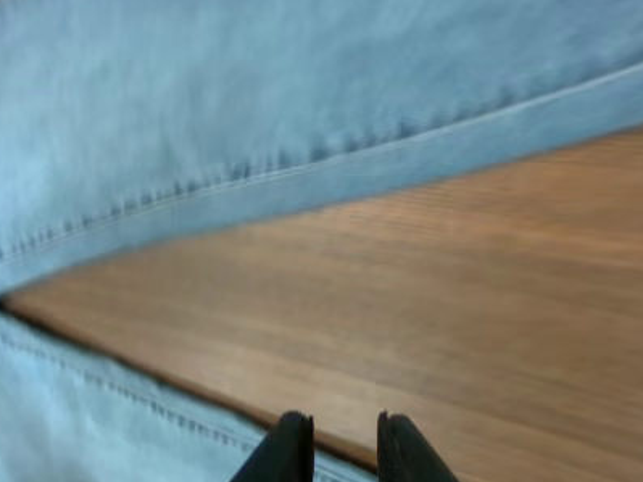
| the surface at x=395, y=308 → the surface at x=619, y=376 length | 10 centimeters |
| the surface at x=429, y=249 → the surface at x=286, y=120 length | 10 centimeters |
| the surface at x=369, y=234 → the surface at x=181, y=110 length | 13 centimeters |
| depth gap the surface at x=181, y=110 vs the surface at x=619, y=376 | 9 centimeters |
| measured depth of the surface at x=286, y=120 | 27 centimeters |
